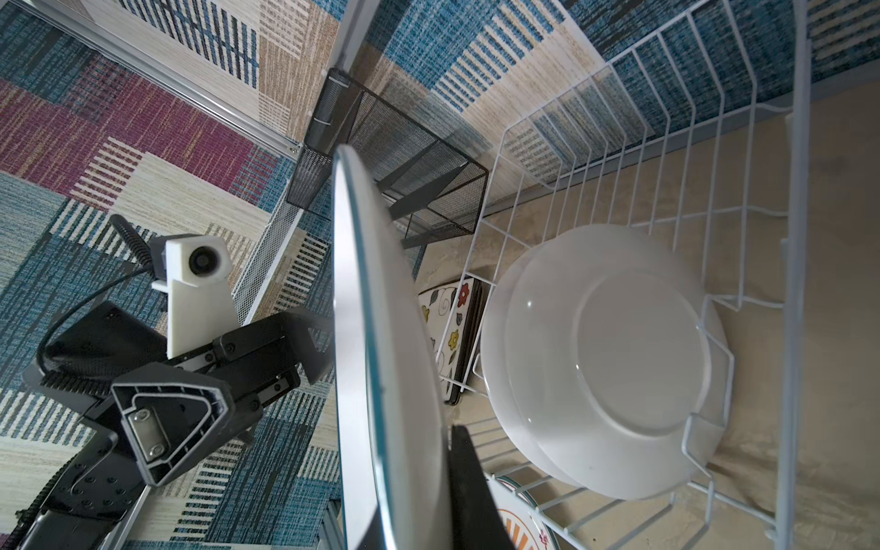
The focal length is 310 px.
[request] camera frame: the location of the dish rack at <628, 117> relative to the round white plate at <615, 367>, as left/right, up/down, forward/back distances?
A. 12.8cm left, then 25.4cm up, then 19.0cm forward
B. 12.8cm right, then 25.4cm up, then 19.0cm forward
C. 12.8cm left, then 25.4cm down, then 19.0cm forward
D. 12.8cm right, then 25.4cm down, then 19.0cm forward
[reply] B
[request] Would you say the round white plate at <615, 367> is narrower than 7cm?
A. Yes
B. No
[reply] B
